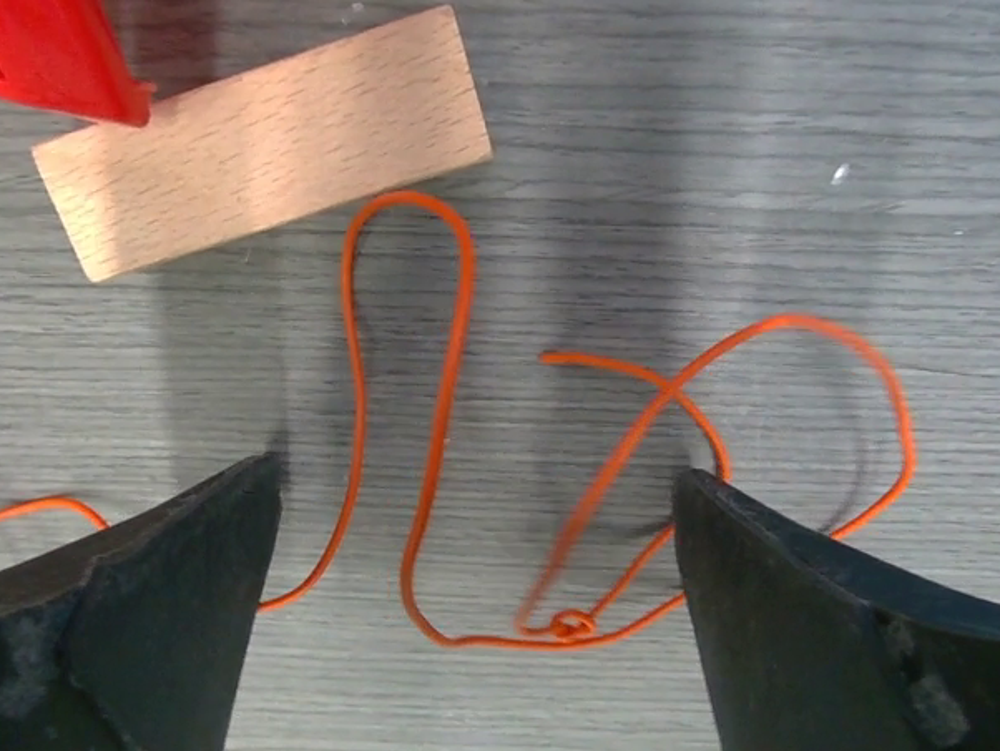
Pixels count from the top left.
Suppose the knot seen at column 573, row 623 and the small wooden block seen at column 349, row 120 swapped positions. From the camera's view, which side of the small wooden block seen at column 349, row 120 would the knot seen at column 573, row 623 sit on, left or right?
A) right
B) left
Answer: B) left
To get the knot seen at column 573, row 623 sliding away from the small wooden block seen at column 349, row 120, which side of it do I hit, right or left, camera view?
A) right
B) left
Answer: B) left
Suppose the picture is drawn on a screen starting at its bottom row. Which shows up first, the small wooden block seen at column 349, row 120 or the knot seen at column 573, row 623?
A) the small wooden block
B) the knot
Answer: B) the knot
